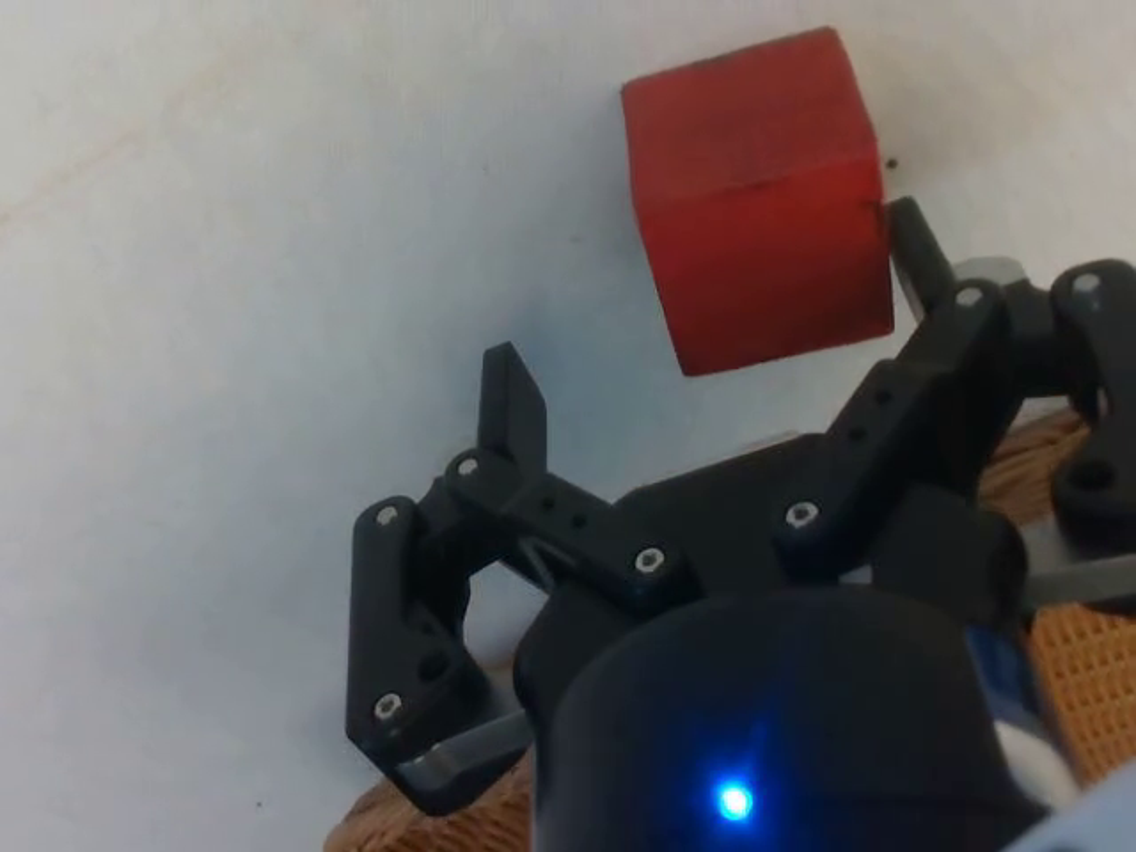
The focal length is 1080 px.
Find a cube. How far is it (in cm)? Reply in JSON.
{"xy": [758, 194], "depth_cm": 19.9}
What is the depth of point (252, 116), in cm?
24.8
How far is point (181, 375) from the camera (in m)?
0.31
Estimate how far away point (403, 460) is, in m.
0.33
